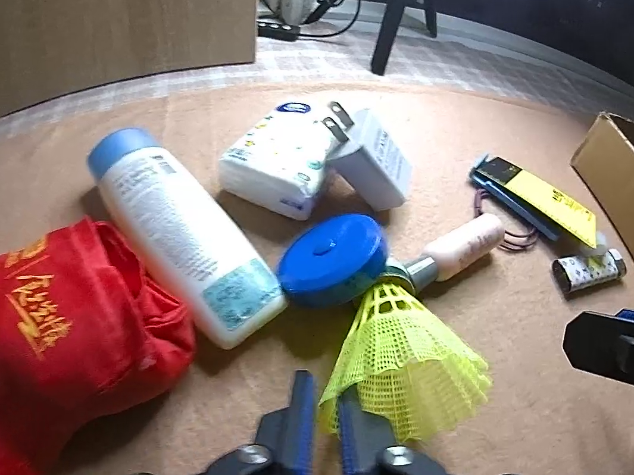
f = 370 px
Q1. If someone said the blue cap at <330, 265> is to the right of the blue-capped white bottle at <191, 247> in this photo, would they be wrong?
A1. no

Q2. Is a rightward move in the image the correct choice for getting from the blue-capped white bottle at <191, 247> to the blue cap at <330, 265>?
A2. yes

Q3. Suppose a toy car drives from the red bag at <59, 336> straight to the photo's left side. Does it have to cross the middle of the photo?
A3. no

